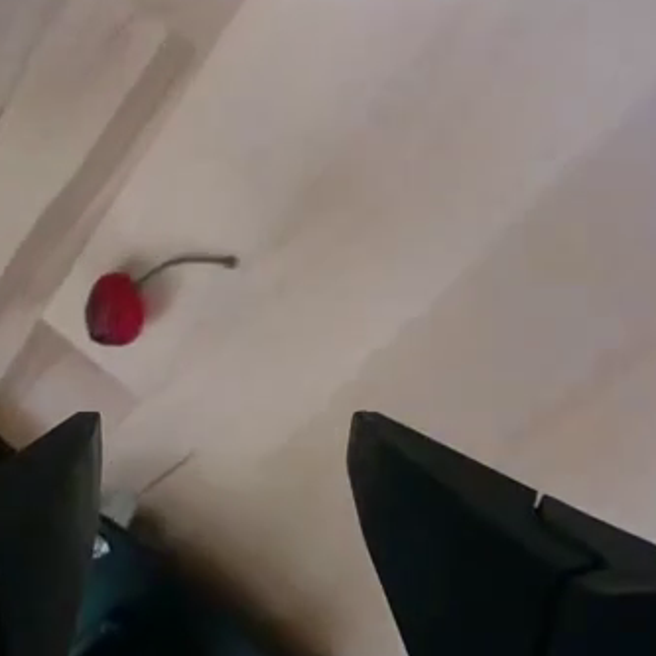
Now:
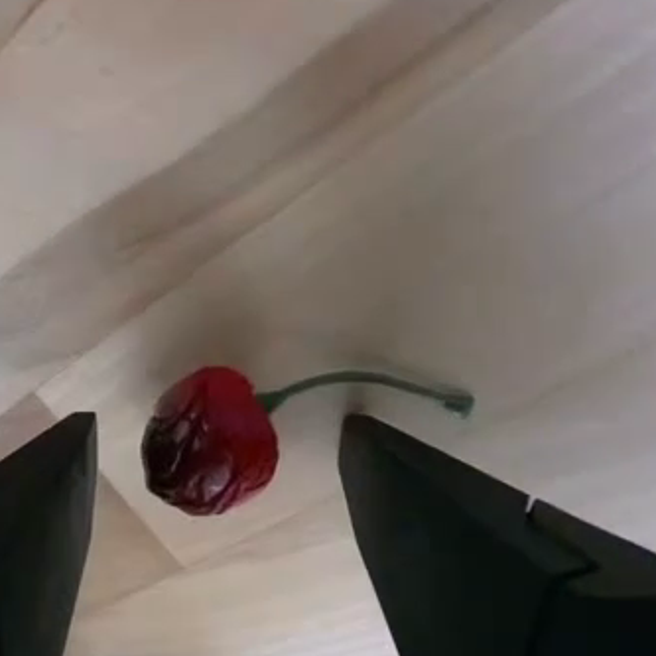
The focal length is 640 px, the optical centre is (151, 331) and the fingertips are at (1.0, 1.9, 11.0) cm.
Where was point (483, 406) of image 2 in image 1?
[241, 260]
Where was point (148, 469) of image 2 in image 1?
[88, 328]
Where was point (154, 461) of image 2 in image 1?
[90, 325]
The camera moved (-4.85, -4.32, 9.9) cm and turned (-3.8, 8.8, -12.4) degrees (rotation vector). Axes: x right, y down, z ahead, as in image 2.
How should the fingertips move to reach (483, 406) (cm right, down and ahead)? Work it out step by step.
In image 1: (241, 260)
Lens distortion: small
With the camera's turn undone = (241, 260) rotated by (3.8, -8.8, 12.4) degrees = (161, 228)
Disparity in x = 161 - 483 = -322 px
Pixels from centre = 161 - 151 = 10 px
Depth = (focal length × move right - pixels from centre × move ahead) / disparity = (640 × (-4.85) - 10 × 9.9) / (-322) = (-3104 - 99) / (-322) = -3203 / (-322) = 9.9 cm
Right of the camera = (x - centre x) × depth / focal length = (483 - 151) × 9.9 / 640 = 5.1 cm
Down from the camera = (y - centre y) × depth / focal length = (406 - 331) × 9.9 / 640 = 1.2 cm
From the fingertips = (right, down, depth) - fingertips = (5.1, 1.2, 9.9) - (1.0, 1.9, 11.0) = (4.1, -0.7, -1.1) cm
Between the fingers? maybe
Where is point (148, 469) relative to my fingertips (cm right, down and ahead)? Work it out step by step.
In image 1: (88, 328)
Lens distortion: small
With the camera's turn undone = (88, 328) rotated by (3.8, -8.8, 12.4) degrees = (-6, 260)
Disparity in y = 260 - 469 = -209 px
Pixels from centre = 260 - 331 = -71 px
Depth = (focal length × move down - pixels from centre × move ahead) / disparity = (640 × (-4.32) - (-71) × 9.9) / (-209) = (-2764.8 - (-702.9)) / (-209) = -2061.9 / (-209) = 9.9 cm
Right of the camera = (x - centre x) × depth / focal length = (148 - 151) × 9.9 / 640 = 0.0 cm
Down from the camera = (y - centre y) × depth / focal length = (469 - 331) × 9.9 / 640 = 2.1 cm
From the fingertips = (right, down, depth) - fingertips = (0.0, 2.1, 9.9) - (1.0, 1.9, 11.0) = (-1.0, 0.2, -1.1) cm
Between the fingers? yes
